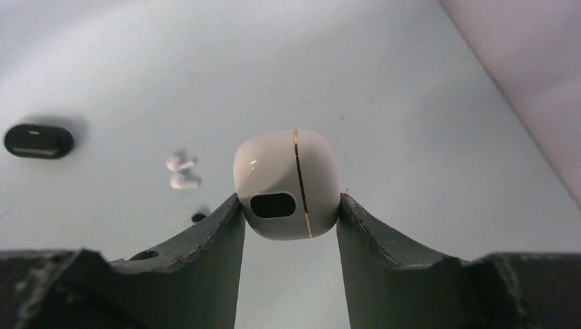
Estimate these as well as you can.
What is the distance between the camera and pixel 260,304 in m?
0.354 m

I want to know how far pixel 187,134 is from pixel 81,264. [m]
0.358 m

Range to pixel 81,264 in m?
0.036 m

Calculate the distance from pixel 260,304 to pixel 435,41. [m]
0.456 m

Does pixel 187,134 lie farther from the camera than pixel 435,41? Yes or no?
no

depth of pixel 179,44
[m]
0.391 m

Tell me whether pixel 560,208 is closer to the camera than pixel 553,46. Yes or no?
no

